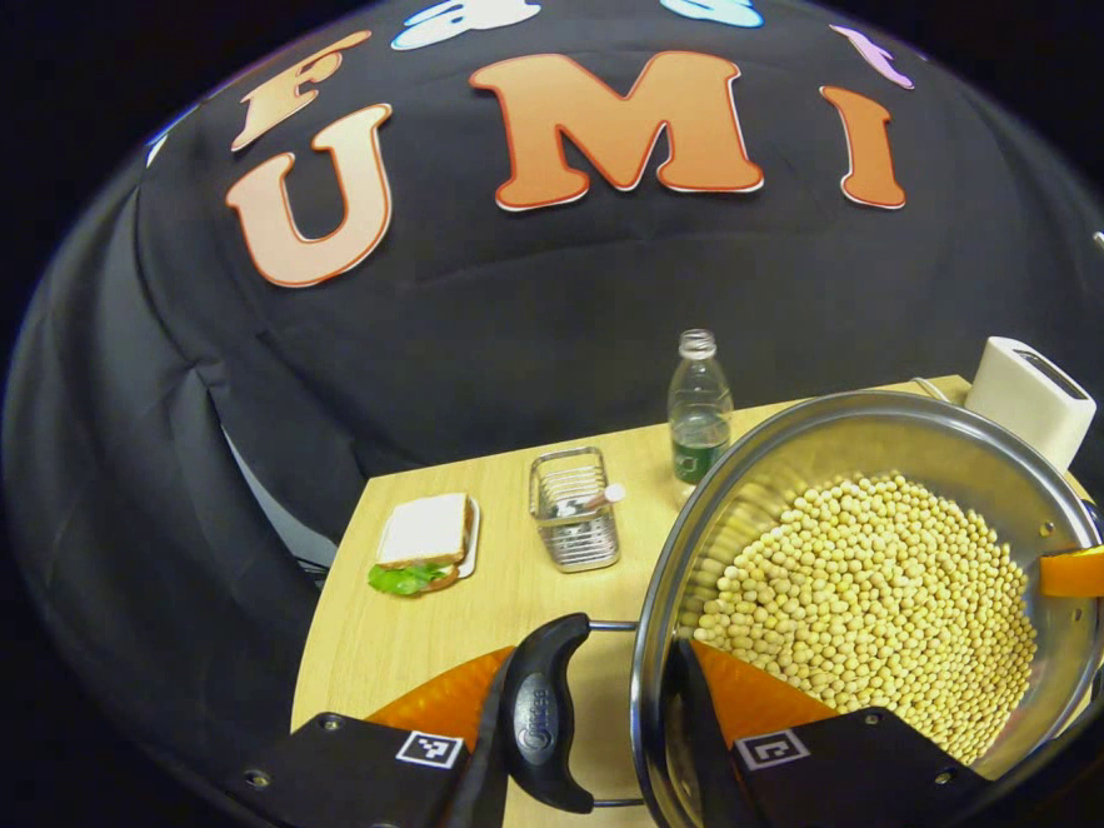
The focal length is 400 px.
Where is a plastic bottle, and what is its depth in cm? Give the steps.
Location: (698, 392)
Edge pixels: (668, 407), (732, 407)
Apparent size = 732 − 668 = 64 px
True size ≈ 5.7 cm
Depth = focal length × true size ÷ apparent size = 400 × 5.7 ÷ 64 = 35.6 cm
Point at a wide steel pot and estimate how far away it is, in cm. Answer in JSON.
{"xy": [870, 433], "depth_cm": 18.3}
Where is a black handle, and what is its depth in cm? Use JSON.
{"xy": [536, 702], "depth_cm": 9.5}
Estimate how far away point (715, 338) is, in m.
0.56
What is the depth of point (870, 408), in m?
0.17
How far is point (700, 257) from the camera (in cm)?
47.1
